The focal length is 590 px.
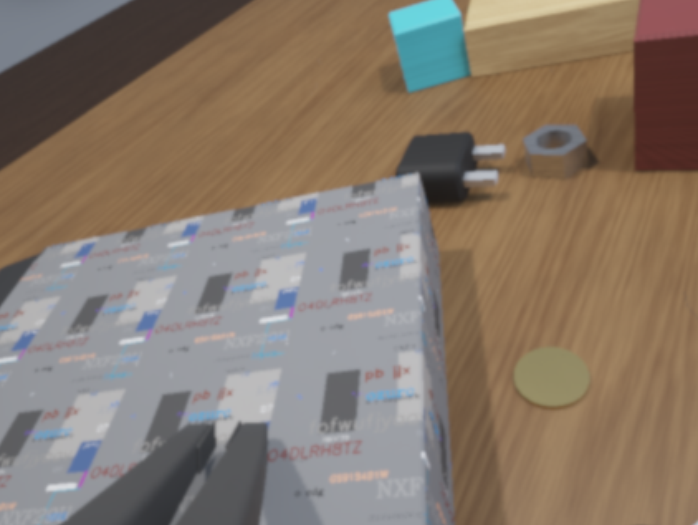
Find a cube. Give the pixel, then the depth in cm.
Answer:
(430, 43), 36.7 cm

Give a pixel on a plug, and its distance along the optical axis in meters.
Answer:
(449, 164), 0.271 meters

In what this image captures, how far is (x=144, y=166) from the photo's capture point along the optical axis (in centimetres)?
42.3

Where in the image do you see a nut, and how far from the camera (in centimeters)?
[559, 158], 26.7 centimeters

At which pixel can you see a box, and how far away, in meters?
(169, 356), 0.196 meters

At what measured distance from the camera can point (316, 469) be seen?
0.488 feet

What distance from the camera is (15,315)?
242 millimetres

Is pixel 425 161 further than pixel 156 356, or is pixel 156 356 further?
pixel 425 161

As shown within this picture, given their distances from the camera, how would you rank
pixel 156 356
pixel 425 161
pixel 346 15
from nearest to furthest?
pixel 156 356
pixel 425 161
pixel 346 15

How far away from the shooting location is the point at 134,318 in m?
0.217

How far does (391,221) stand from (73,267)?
14.1 centimetres

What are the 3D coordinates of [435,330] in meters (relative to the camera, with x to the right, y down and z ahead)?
(0.030, 0.023, 0.204)

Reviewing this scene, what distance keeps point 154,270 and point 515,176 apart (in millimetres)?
172

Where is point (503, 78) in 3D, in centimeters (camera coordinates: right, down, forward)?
(9.7, -11.6, 36.7)

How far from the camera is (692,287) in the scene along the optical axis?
208 mm

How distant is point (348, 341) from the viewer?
17.8 cm

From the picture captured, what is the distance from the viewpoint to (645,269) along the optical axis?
220mm

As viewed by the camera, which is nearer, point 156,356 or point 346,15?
point 156,356

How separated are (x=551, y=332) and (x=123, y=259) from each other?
0.173m

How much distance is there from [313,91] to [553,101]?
182 millimetres

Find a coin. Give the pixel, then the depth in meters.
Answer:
(551, 378), 0.195 meters

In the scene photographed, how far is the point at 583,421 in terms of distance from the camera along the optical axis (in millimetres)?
184
